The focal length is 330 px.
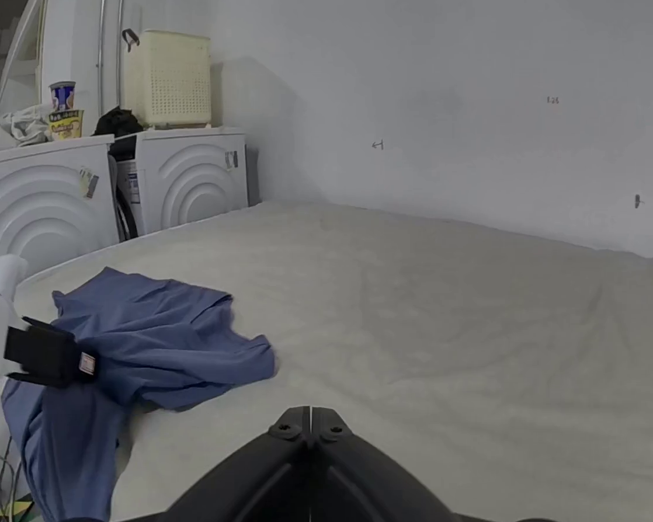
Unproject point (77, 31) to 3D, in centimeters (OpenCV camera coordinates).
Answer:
(-136.7, -130.3, 120.4)

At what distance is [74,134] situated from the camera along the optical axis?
0.80 m

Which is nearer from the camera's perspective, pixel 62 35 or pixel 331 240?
pixel 331 240

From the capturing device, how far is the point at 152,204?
1.06 metres

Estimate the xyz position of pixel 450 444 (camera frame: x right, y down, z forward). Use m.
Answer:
(0.114, 0.165, 0.259)

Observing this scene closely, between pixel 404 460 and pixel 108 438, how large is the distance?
0.26 m

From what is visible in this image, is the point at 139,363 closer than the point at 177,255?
Yes

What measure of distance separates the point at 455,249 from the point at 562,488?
2.069ft

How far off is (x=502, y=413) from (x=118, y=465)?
0.37 metres

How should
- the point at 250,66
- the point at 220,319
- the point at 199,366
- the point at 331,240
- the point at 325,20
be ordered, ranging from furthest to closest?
the point at 250,66 → the point at 325,20 → the point at 331,240 → the point at 220,319 → the point at 199,366

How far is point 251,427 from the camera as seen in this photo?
28.1 cm

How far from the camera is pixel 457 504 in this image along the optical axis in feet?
0.66

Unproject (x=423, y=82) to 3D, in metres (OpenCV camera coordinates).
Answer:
(0.356, -0.646, 1.063)

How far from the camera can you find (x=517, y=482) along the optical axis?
21.0cm

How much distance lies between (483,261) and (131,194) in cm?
111.4

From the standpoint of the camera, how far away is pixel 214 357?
13.12 inches

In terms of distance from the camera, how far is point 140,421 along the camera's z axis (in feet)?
0.89

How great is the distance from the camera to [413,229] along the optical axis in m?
0.94

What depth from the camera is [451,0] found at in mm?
897

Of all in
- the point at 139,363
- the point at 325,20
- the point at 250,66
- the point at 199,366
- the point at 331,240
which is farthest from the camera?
the point at 250,66

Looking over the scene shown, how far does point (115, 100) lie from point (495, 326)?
210.6 cm

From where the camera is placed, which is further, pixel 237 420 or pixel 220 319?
pixel 220 319

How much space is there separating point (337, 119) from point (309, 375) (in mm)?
1176
